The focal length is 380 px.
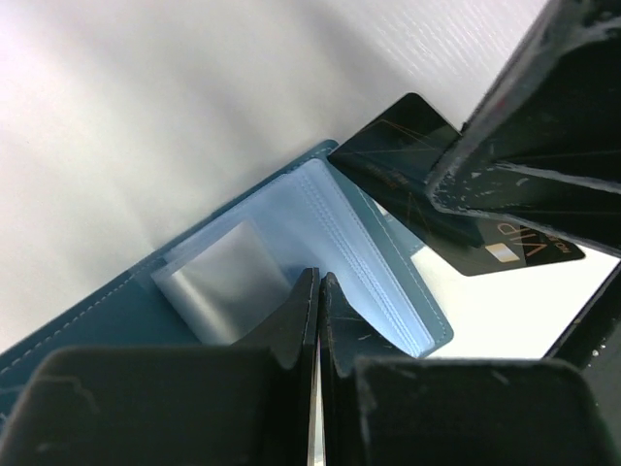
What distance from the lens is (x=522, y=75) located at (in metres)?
0.073

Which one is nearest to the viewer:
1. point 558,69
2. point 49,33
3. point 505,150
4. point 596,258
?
point 558,69

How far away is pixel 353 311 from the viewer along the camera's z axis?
10.3cm

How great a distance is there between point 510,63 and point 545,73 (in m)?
0.026

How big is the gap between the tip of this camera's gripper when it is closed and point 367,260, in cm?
2.3

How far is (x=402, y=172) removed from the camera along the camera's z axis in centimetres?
13.7

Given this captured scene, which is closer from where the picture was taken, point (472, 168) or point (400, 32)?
point (472, 168)

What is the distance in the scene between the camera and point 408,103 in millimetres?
111

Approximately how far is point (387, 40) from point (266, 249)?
0.099m

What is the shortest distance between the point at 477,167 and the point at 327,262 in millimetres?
69

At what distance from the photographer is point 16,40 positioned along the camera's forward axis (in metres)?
0.129

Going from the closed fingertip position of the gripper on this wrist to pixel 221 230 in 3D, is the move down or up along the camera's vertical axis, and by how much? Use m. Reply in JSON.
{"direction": "up", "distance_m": 0.020}

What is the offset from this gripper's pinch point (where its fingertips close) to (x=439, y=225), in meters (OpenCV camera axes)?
(0.049, -0.022, 0.003)

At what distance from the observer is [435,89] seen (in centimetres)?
16.1

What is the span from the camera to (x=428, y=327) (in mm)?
168

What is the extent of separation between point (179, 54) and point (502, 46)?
0.136m

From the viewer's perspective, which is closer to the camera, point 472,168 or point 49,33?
point 472,168

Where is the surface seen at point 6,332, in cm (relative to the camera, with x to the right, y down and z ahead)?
(-11.2, 3.6, 13.6)

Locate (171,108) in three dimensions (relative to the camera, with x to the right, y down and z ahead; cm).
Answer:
(-5.4, -4.7, 14.1)

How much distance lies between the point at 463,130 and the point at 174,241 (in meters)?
0.108

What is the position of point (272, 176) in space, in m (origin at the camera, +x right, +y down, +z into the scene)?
(-0.017, -0.023, 0.151)

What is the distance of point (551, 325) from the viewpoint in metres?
0.186

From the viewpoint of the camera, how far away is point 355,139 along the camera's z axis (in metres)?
0.136

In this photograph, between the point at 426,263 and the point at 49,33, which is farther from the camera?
the point at 426,263

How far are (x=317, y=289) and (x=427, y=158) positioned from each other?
57 mm

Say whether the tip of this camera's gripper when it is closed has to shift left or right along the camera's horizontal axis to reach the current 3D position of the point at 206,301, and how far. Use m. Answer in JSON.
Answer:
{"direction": "left", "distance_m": 0.039}

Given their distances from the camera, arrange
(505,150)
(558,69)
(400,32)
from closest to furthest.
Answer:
(558,69)
(505,150)
(400,32)
